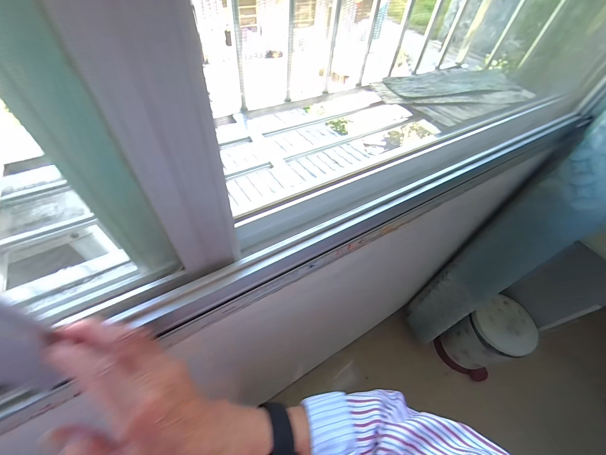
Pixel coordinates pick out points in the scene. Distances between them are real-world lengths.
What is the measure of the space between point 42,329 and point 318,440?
0.800ft

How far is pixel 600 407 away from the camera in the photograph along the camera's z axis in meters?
1.17

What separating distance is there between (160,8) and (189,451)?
26.8 centimetres

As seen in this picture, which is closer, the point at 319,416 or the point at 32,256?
the point at 319,416

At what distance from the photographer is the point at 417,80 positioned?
2.340 ft

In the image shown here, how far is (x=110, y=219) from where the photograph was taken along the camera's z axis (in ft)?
0.65

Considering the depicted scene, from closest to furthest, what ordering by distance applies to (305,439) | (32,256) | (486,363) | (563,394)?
(305,439) → (32,256) → (486,363) → (563,394)

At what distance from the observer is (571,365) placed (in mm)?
1230

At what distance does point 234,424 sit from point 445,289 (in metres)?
0.94

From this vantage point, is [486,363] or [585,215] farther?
[486,363]

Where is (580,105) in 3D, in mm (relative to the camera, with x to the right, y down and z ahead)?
(589, -258, 554)

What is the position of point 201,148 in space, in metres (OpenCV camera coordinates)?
(-0.064, -0.050, 0.165)

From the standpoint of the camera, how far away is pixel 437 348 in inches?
50.83

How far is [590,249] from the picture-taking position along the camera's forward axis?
82.1 centimetres

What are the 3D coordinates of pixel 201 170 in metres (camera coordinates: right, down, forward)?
(-0.068, -0.039, 0.176)

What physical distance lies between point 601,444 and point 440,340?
728mm

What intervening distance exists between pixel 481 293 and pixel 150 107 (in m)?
1.17

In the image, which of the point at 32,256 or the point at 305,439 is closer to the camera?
the point at 305,439

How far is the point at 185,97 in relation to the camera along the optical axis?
0.454ft

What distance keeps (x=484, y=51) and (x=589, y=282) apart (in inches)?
32.20

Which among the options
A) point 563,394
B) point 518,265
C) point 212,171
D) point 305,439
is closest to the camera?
point 212,171

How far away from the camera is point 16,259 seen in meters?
0.39

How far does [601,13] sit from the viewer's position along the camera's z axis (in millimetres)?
597
